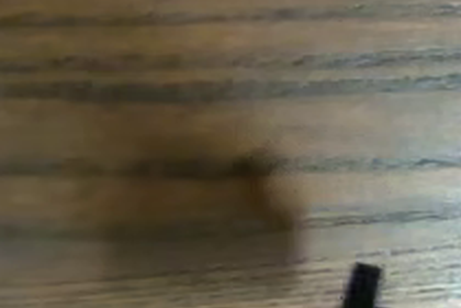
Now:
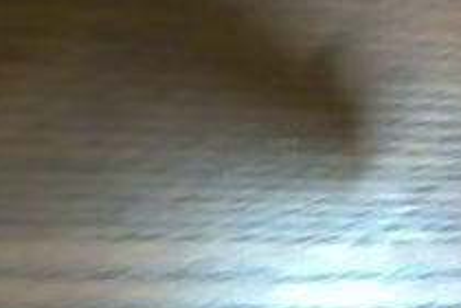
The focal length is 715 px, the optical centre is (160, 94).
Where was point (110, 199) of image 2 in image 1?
out of view
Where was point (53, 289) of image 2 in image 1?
out of view
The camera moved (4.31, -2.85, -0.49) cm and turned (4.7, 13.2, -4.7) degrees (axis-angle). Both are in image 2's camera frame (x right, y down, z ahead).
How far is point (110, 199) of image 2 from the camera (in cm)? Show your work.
Same point in image 1: out of view, so can't triangulate
Depth ≈ 10.9 cm
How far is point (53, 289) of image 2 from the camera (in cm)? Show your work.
Same point in image 1: out of view, so can't triangulate
Depth ≈ 11.1 cm
